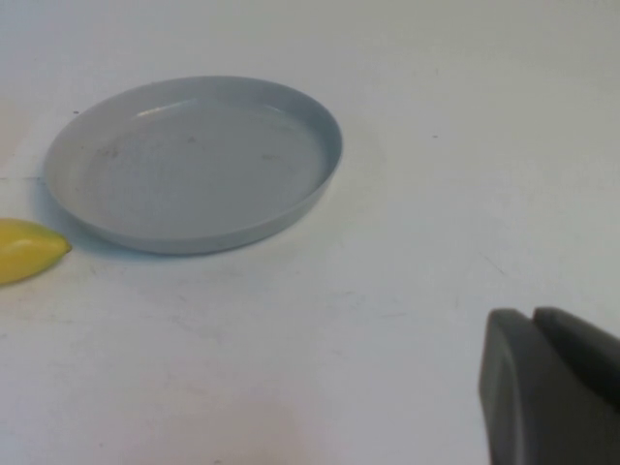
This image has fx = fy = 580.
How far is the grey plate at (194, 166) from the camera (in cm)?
35.8
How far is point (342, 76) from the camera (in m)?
0.475
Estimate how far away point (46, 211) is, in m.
0.350
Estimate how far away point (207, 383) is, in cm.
26.0
